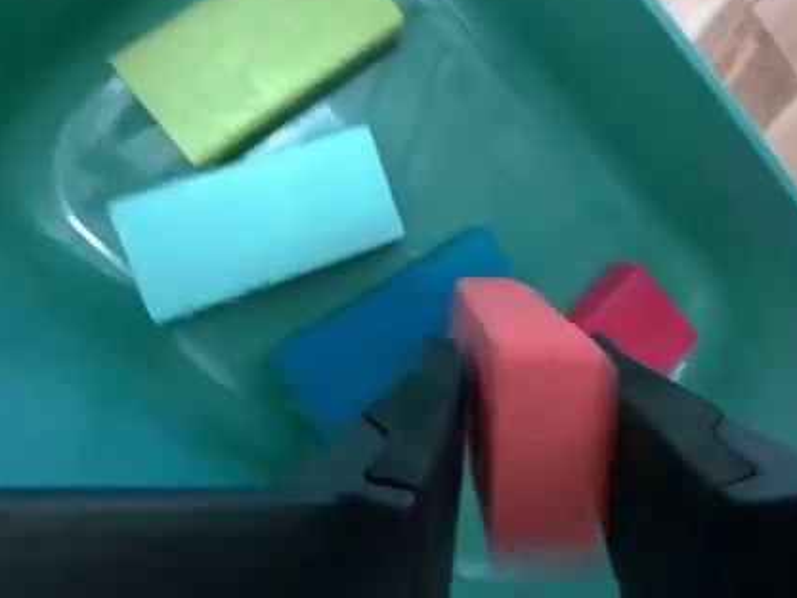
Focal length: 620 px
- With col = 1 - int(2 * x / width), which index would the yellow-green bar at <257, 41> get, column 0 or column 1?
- Column 1.
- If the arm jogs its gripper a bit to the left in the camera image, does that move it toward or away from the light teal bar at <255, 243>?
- Toward.
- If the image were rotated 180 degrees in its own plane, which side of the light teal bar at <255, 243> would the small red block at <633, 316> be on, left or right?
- Left.
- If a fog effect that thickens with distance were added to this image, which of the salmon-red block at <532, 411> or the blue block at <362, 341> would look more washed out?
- The blue block.
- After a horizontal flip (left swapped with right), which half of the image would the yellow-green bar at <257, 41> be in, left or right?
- Right.
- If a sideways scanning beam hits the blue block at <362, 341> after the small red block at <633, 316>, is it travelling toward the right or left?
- Left.
